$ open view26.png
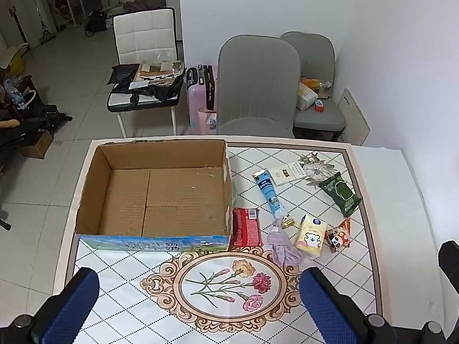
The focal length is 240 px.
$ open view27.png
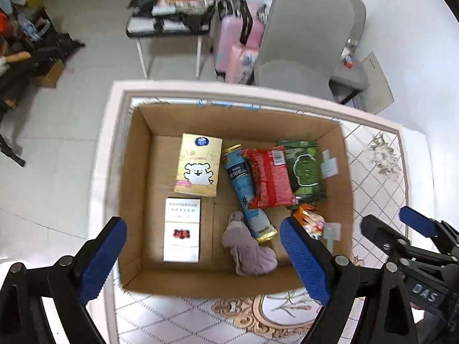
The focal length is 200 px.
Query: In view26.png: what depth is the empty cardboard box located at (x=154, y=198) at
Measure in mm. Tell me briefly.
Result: The empty cardboard box located at (x=154, y=198) lies at roughly 643 mm from the camera.
